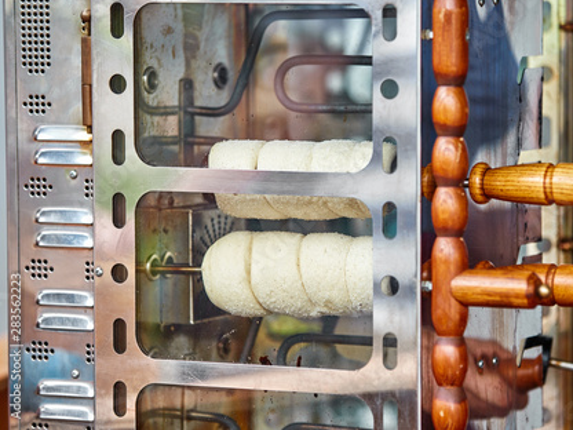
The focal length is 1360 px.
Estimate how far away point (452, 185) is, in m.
1.079
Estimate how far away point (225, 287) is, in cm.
117.5
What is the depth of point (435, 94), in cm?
107.5
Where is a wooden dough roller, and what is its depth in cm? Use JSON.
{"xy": [350, 277], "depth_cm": 113.9}
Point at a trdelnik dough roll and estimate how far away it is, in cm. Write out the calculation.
Position in the image: (296, 164)
Edges: (210, 167), (390, 170)
Size in pixels = √((390 - 210)² + (170 - 167)²) = 180 px
Actual size ≈ 15.4 cm
Distance = focal length × actual size / size in pixels = 1360 × 15.4 / 180 = 116.4 cm
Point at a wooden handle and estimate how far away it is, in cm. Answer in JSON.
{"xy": [557, 183], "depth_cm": 107.7}
